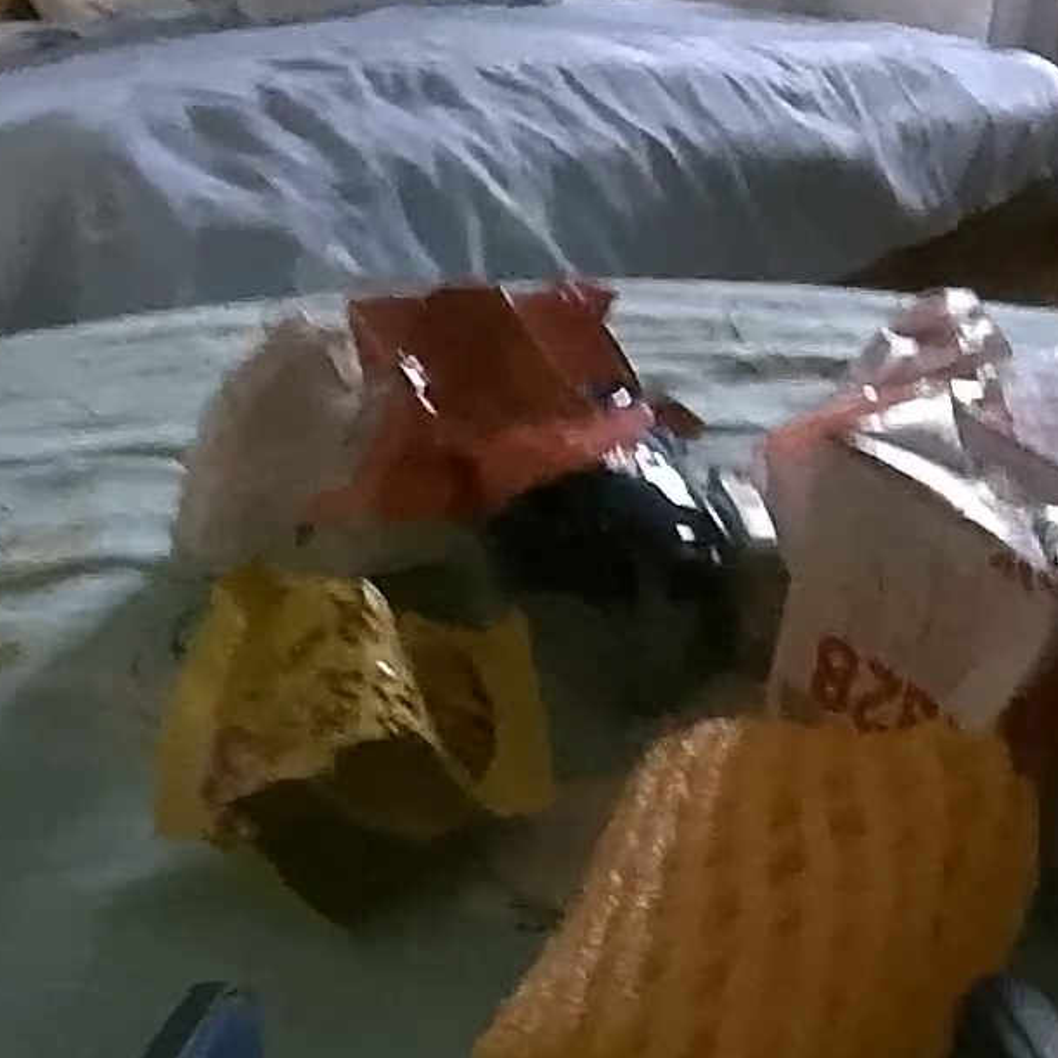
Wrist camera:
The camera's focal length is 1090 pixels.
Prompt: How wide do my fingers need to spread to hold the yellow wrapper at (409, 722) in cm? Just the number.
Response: 4.4

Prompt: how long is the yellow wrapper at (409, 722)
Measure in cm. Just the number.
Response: 7.3

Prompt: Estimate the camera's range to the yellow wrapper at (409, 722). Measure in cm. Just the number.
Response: 18.2

